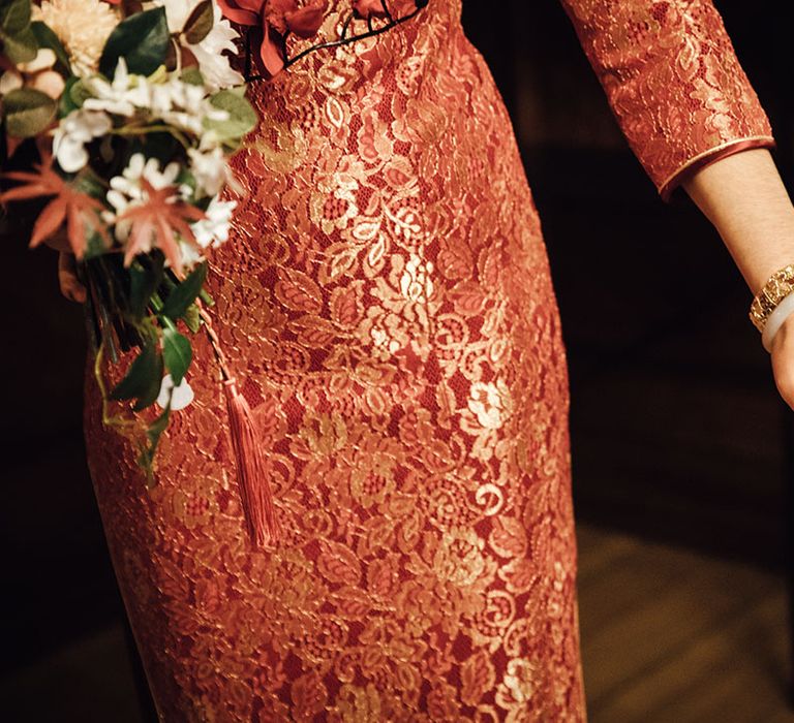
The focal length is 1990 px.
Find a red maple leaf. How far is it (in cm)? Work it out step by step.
Location: (160, 224)
Opposite edges: (127, 265), (176, 187)
Size in pixels = √((176 - 127)² + (265 - 187)²) = 92 px
Real size ≈ 6.6 cm
Distance = focal length · real size / size in pixels = 1990 · 6.6 / 92 = 142.8 cm
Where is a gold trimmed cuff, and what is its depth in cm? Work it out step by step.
Location: (711, 158)
Opposite edges: (657, 189), (770, 135)
Size in pixels = √((770 - 657)² + (189 - 135)²) = 125 px
Real size ≈ 11.7 cm
Distance = focal length · real size / size in pixels = 1990 · 11.7 / 125 = 186.3 cm
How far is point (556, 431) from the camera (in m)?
1.97
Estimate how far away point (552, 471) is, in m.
1.95
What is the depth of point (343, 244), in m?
1.82
